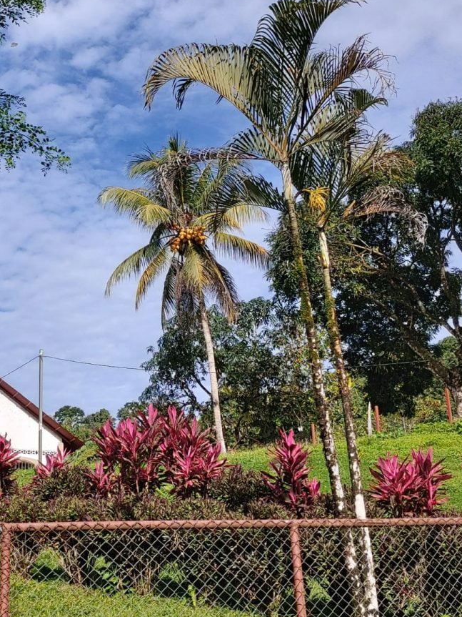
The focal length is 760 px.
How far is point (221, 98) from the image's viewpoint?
8.30 meters

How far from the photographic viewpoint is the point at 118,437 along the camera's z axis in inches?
385

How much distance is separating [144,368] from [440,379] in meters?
12.7

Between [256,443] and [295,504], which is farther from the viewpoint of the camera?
[256,443]

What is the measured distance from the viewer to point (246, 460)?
59.9 ft

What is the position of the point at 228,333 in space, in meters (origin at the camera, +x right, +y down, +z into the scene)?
(-0.16, 0.95, 30.54)

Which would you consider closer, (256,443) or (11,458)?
(11,458)

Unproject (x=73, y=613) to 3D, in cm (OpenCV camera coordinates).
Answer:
(-159, 301, 764)

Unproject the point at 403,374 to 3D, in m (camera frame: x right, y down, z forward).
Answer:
(7.10, 2.67, 33.26)

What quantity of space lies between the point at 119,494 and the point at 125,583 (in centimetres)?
102

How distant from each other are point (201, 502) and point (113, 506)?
1.10 metres

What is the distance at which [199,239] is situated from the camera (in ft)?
73.1

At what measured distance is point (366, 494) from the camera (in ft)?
30.9

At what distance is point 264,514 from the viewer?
28.2 feet

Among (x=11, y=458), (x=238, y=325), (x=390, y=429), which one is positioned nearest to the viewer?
(x=11, y=458)

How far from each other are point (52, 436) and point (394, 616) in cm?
1982

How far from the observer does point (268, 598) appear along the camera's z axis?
8367 millimetres

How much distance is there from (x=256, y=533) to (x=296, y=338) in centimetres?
1904

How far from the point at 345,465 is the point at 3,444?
693 cm

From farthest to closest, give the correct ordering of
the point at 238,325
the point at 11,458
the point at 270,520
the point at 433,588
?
the point at 238,325, the point at 11,458, the point at 433,588, the point at 270,520

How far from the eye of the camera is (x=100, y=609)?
309 inches

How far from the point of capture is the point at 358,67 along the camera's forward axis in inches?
318

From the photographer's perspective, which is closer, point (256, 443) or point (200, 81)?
point (200, 81)
